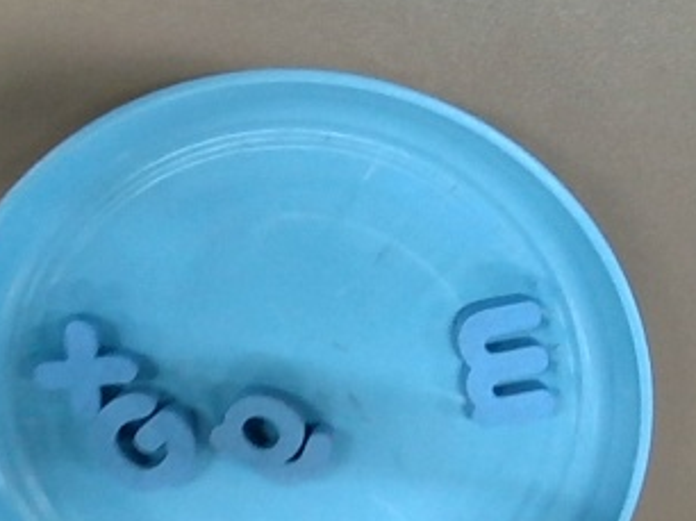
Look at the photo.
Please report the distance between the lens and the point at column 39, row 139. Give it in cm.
24.3
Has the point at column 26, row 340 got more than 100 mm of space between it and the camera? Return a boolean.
true
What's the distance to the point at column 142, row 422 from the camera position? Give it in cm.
25.6
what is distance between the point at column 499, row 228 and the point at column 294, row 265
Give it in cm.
5.7
